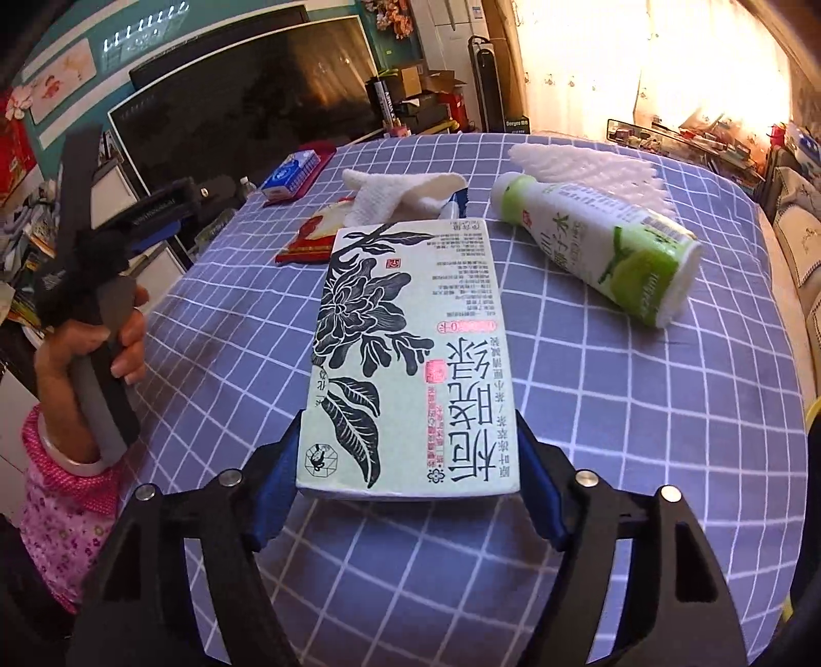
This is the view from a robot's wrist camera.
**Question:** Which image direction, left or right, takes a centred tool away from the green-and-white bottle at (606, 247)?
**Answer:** left

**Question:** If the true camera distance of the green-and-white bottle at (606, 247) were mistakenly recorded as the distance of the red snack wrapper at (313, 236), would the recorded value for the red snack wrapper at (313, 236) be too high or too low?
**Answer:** too low

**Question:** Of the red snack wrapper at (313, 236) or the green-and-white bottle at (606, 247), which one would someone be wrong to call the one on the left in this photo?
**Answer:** the green-and-white bottle

